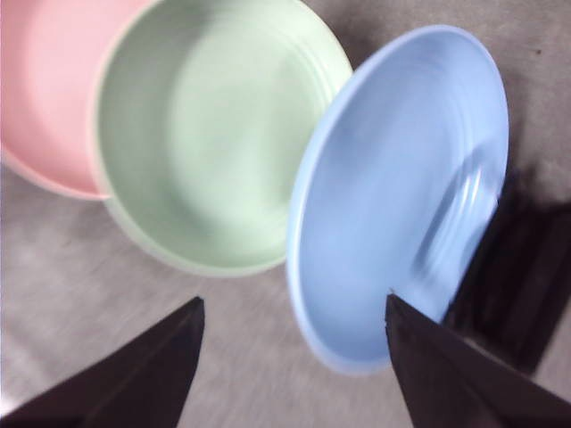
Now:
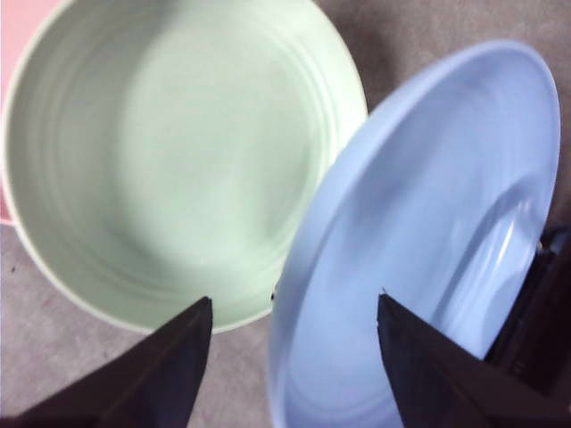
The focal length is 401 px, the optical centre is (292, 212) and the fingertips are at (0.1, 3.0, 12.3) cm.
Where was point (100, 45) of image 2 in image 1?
[154, 50]
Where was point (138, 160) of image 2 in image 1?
[183, 138]
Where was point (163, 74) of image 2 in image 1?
[200, 72]
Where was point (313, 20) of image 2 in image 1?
[314, 25]
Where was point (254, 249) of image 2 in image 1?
[273, 209]
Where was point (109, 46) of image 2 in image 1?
[159, 51]
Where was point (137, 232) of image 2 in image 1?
[185, 195]
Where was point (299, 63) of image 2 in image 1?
[305, 61]
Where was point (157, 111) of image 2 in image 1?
[196, 100]
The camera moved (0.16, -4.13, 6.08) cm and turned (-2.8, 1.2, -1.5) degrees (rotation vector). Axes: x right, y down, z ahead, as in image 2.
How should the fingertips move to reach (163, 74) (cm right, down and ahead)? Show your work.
In image 1: (200, 72)
Lens distortion: small
Corrected for the turn = (200, 72) rotated by (2.8, -1.2, 1.5) degrees = (193, 46)
Shift in x = 193 - 163 = 30 px
Pixels from centre = 193 - 292 = -99 px
Depth = (focal length * move right - pixels from centre * move ahead) / shift = (401 * 0.16 - (-99) * 6.08) / 30 = (64.16 - (-601.92)) / 30 = 666.08 / 30 = 22.2 cm
Right of the camera = (x - centre x) * depth / focal length = (163 - 292) * 22.2 / 401 = -7.1 cm
Down from the camera = (y - centre y) * depth / focal length = (74 - 212) * 22.2 / 401 = -7.6 cm
From the fingertips = (right, down, depth) - fingertips = (-7.1, -7.6, 22.2) - (0.1, 3.0, 12.3) = (-7.2, -10.6, 9.9) cm
Between the fingers? no
